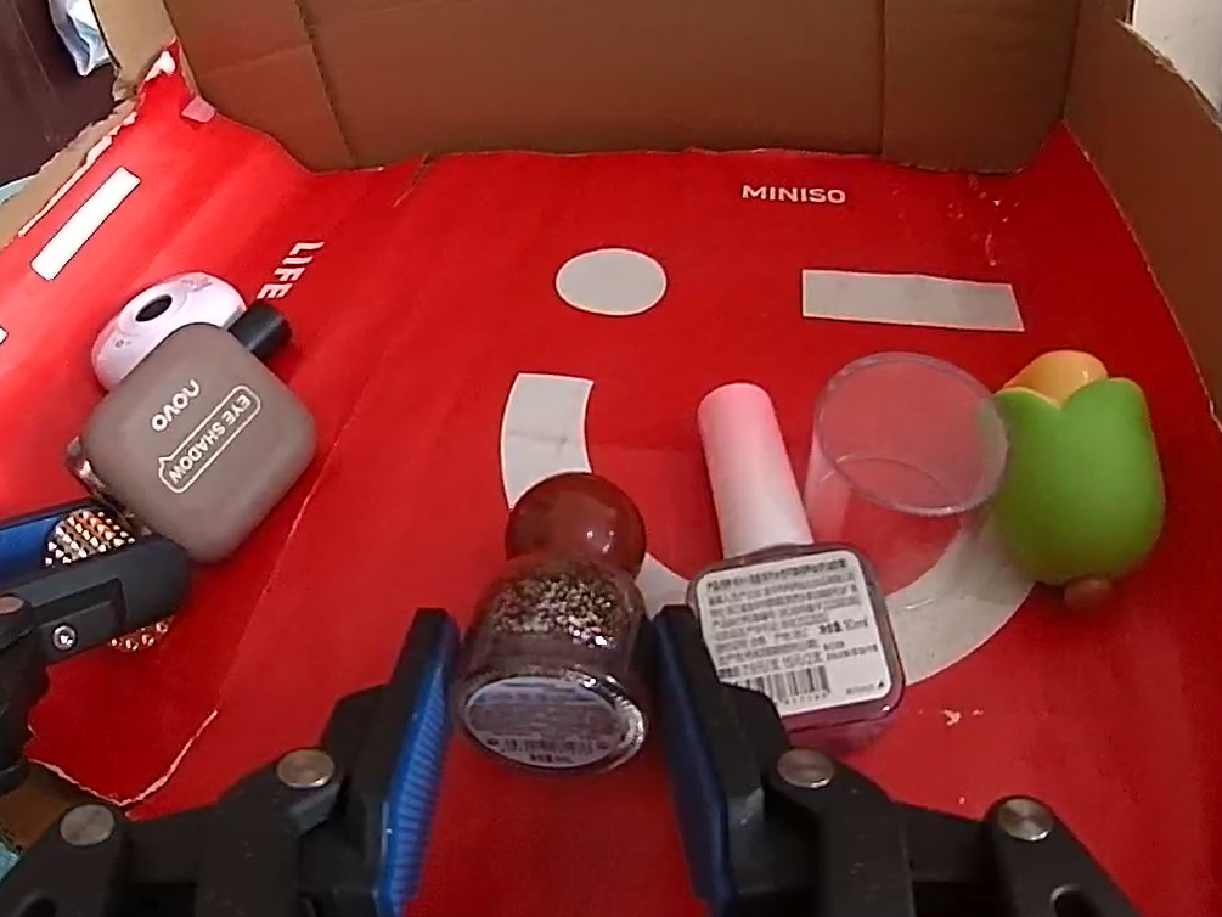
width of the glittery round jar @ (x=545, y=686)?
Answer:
Roughly 2.5 centimeters.
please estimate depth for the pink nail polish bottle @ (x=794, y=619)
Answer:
Roughly 11.6 centimeters.
